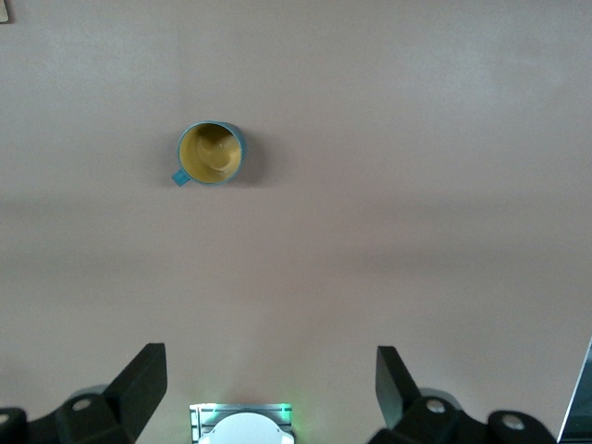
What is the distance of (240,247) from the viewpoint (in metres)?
0.592

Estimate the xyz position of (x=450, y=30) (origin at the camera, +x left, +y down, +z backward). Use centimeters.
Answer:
(-21.8, -27.8, -50.9)

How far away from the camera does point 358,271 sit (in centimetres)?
61.4

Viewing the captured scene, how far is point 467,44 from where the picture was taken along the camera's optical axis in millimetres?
516

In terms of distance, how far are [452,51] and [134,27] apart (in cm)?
45.3

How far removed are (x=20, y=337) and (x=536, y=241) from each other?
0.915 m

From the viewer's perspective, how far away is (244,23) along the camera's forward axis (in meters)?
0.496

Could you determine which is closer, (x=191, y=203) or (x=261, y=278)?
(x=191, y=203)

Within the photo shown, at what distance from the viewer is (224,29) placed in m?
0.496

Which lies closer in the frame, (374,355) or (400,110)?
(400,110)

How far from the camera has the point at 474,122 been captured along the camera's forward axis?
1.803 ft

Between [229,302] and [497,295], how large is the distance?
0.477 metres

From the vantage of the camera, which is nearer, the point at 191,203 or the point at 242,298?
the point at 191,203

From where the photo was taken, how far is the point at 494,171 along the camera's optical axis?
0.574 metres

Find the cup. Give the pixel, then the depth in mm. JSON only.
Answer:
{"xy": [211, 154], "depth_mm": 548}

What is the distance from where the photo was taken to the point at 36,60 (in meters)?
0.498

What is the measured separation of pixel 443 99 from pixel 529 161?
17.9 centimetres

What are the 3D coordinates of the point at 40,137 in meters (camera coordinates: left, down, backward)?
(0.384, -0.128, -0.528)
